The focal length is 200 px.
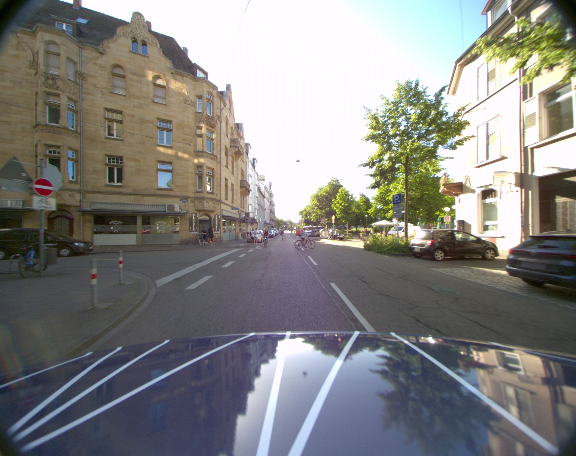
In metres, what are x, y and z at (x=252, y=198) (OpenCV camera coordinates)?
(-7.56, -6.63, 42.18)

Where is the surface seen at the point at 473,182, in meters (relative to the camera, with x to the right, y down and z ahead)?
(12.25, -3.13, 13.41)

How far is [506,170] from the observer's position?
11.4 metres

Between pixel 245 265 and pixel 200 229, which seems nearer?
pixel 245 265

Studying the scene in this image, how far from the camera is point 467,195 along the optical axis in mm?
13975

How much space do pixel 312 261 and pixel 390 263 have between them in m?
3.97

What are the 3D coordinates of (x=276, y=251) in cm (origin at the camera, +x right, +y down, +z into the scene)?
(-97, 159, 1505)

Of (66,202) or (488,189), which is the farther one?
(66,202)

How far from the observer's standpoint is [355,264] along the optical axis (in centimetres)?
977

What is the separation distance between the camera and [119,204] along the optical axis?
55.5 ft

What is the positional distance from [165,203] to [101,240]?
5.54 m

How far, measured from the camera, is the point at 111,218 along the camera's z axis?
20.3 metres

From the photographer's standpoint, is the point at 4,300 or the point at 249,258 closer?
the point at 4,300

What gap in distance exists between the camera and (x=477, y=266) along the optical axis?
30.0 feet

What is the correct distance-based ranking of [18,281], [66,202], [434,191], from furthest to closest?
1. [434,191]
2. [66,202]
3. [18,281]

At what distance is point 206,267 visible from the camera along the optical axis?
9.07 metres

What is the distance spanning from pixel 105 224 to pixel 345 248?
77.1ft

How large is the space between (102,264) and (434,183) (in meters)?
40.2

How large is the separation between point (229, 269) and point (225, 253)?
6.04 m

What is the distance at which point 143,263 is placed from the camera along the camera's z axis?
34.3 feet

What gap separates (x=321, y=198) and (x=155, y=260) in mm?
31467

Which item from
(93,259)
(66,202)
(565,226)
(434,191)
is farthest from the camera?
(434,191)

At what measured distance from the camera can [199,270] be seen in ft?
27.7
